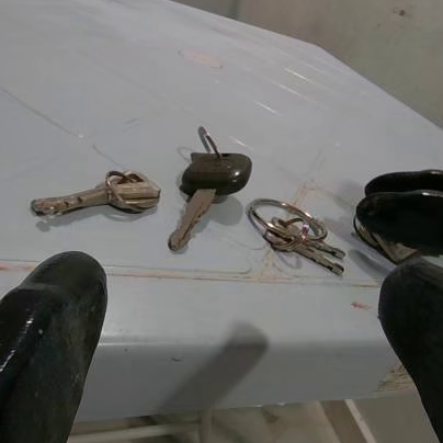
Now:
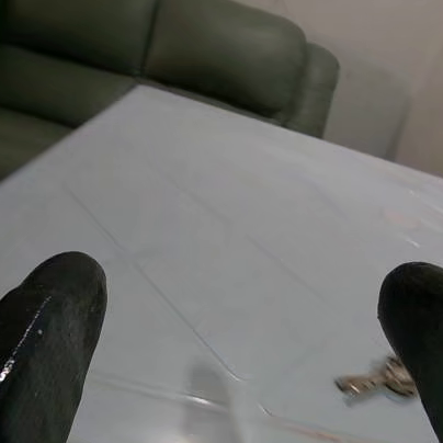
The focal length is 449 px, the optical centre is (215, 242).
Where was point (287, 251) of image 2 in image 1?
[28, 81]
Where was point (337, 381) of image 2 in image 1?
[36, 205]
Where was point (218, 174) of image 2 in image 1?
out of view
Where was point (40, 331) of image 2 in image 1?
on the gripper
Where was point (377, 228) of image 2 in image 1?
[172, 66]
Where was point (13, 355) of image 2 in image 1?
on the gripper
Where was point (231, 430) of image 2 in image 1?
out of view
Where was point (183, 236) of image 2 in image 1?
out of view
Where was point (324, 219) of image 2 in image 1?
[100, 55]
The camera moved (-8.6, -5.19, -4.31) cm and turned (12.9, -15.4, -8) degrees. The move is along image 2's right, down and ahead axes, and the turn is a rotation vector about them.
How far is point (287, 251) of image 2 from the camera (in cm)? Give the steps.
In image 1: (28, 81)
Lens distortion: small
With the camera's turn undone = (28, 81) rotated by (-12.9, 15.4, 8) degrees = (179, 181)
Parallax in x = 179 - 287 = -108 px
Pixels from centre = 179 - 215 = -36 px
Depth = (focal length · move right - pixels from centre · move ahead) / parallax = (449 · (-8.6) - (-36) · (-4.31)) / (-108) = (-3861.4 - 155.16) / (-108) = -4016.56 / (-108) = 37.2 cm
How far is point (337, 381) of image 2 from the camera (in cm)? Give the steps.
In image 1: (36, 205)
Lens distortion: small
With the camera's turn undone = (36, 205) rotated by (-12.9, 15.4, 8) degrees = (164, 291)
Parallax in x = 164 - 337 = -173 px
Pixels from centre = 164 - 215 = -51 px
Depth = (focal length · move right - pixels from centre · move ahead) / parallax = (449 · (-8.6) - (-51) · (-4.31)) / (-173) = (-3861.4 - 219.81) / (-173) = -4081.21 / (-173) = 23.6 cm
